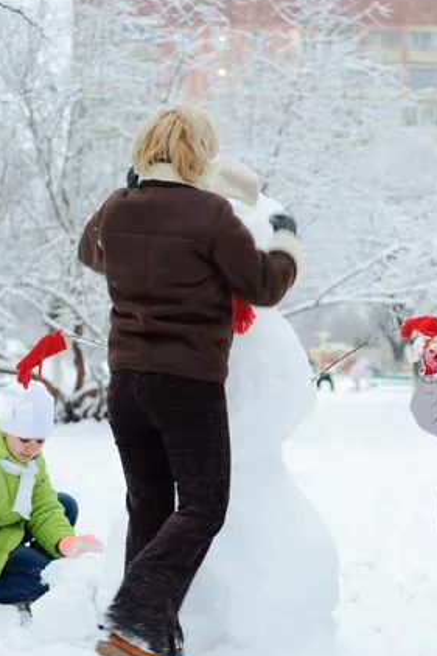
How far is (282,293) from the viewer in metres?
3.20

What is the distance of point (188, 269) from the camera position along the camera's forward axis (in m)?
3.13

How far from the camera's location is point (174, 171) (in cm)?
325

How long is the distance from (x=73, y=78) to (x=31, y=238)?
2.69 metres

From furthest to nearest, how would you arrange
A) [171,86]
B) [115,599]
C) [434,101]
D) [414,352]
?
[434,101]
[171,86]
[414,352]
[115,599]

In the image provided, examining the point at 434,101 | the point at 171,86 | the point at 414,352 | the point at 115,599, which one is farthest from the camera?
the point at 434,101

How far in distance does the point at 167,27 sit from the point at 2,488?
14.3m

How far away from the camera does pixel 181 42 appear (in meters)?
16.5

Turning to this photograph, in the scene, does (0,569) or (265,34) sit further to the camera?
(265,34)

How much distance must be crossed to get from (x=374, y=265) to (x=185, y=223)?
14882mm

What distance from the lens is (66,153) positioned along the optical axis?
1599 centimetres

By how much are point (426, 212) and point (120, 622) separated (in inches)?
641

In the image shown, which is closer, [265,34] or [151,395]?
[151,395]

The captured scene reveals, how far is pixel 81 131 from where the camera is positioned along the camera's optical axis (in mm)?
16089

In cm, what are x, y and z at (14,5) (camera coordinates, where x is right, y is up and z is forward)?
(-133, 210, 746)

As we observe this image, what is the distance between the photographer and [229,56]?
18018 mm

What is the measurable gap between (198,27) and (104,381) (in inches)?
220

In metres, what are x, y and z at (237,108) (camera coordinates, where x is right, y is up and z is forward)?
(0.29, 3.44, 17.72)

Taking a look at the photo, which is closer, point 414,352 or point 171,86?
point 414,352

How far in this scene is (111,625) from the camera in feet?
9.78

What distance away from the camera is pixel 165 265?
314 centimetres

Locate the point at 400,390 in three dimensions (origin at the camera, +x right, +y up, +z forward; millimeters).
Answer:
(4729, -1637, 29246)

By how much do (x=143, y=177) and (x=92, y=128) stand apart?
13.3 m
